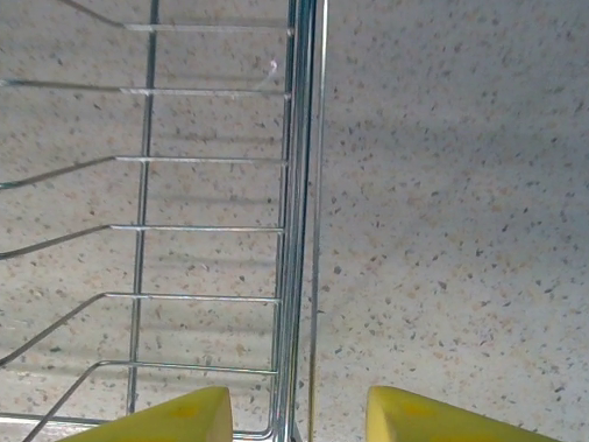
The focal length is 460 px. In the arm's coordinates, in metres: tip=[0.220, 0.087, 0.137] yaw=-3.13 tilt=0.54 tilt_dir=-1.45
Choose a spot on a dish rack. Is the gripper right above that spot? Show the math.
Dish rack: pixel (78, 308)
Where the gripper would land: (316, 332)
Offset right in the picture ≈ -0.119 m
Offset up in the picture ≈ 0.012 m
Picture right, in the arm's axes = (cos(yaw), sin(yaw)) = (cos(-3.13), sin(-3.13)) = (-1.000, -0.012)
Picture up, in the arm's axes = (-sin(yaw), cos(yaw)) = (0.012, -1.000)
Move = offset right × picture right + offset up × picture up = -0.119 × (-1.000, -0.012) + 0.012 × (0.012, -1.000) = (0.119, -0.011) m
Target = tip + move = (0.220, 0.087) + (0.119, -0.011) = (0.339, 0.076) m
Distance to move = √(0.119² + (-0.011)²) = 0.120 m
Lined up (within 0.02 m)? 0.120 ≥ 0.02, so no
